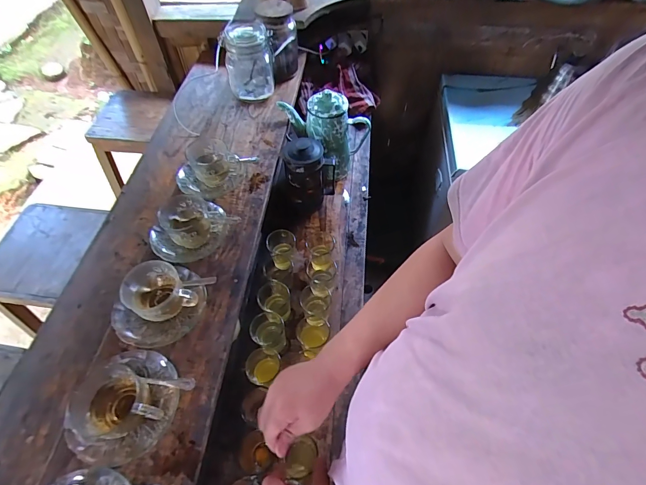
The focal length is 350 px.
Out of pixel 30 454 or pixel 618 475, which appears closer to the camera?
pixel 618 475

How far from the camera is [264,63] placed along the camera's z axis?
812 millimetres

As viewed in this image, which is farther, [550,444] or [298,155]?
[298,155]

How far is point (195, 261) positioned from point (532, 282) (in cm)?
51.3

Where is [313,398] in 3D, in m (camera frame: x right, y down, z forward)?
(-0.012, 0.208, 0.469)

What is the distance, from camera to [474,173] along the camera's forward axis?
0.424 meters

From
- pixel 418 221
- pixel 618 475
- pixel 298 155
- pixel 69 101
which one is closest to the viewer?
pixel 618 475

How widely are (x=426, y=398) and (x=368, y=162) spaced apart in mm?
759

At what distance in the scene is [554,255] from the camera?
0.226 m

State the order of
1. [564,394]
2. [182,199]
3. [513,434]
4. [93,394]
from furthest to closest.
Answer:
[182,199]
[93,394]
[513,434]
[564,394]

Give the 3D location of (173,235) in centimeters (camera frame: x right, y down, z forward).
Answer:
(-24.9, -1.2, 58.1)

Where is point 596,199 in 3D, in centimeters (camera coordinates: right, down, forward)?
(17.0, -2.7, 21.8)

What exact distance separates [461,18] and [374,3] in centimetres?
27.7

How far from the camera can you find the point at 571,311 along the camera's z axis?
0.206m

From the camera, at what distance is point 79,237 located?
37.28 inches

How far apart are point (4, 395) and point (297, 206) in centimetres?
66.0

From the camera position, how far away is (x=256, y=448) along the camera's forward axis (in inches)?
22.79

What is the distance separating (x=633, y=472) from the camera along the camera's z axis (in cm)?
16.3

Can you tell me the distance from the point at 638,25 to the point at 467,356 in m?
1.328

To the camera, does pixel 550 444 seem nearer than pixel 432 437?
Yes

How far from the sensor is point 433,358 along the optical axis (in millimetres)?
308

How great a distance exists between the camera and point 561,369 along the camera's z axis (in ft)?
0.654

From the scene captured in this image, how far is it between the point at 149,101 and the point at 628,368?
1435mm
